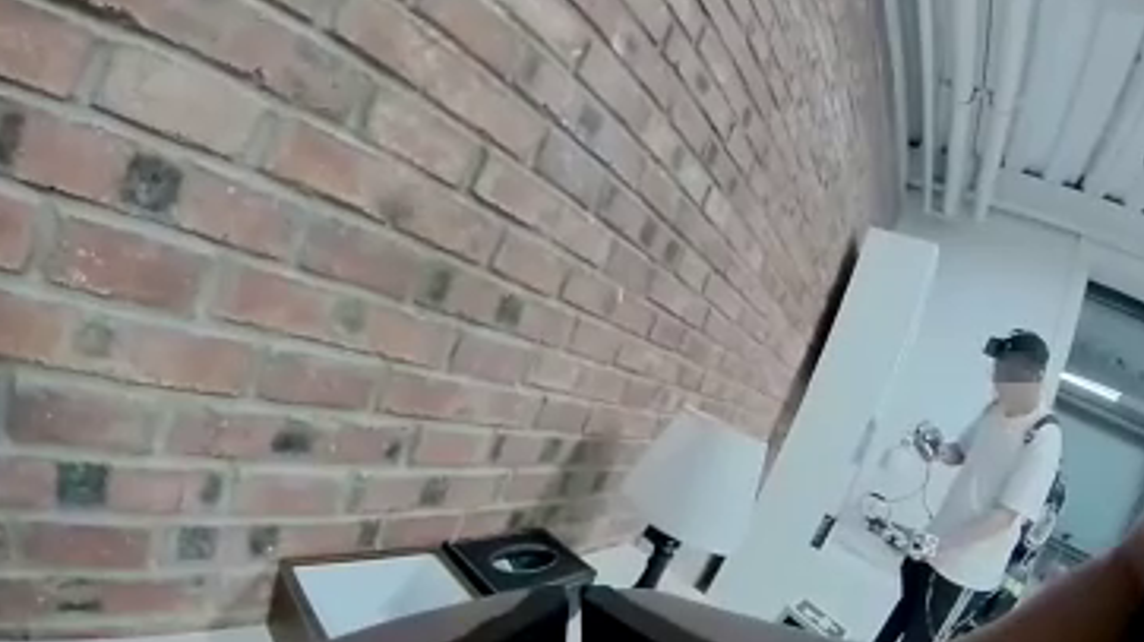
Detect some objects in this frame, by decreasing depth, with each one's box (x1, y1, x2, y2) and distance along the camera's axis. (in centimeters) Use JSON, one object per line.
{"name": "white table lamp", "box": [623, 408, 765, 588], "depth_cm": 65.9}
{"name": "black square box", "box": [446, 528, 594, 595], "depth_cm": 62.4}

